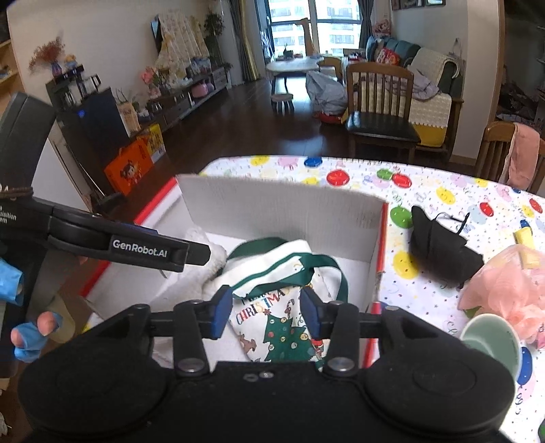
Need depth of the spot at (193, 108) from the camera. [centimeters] 285.6 cm
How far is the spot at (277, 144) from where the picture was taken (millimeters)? 2091 mm
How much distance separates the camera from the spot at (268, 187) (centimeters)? 29.4 cm
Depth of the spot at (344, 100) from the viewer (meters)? 1.961 m
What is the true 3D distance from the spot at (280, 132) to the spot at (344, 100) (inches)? 26.8 in
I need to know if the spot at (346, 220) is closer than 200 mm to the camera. no
